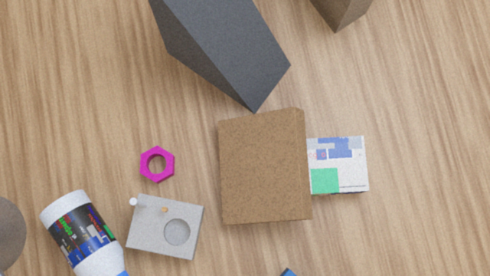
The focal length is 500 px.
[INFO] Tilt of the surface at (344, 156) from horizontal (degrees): 0
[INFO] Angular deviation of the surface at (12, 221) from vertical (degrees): 0
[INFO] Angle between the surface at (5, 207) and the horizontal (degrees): 90
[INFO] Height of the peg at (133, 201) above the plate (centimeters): 5
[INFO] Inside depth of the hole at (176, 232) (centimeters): 1
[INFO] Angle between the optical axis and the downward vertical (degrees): 11
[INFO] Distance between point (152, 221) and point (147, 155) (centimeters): 7
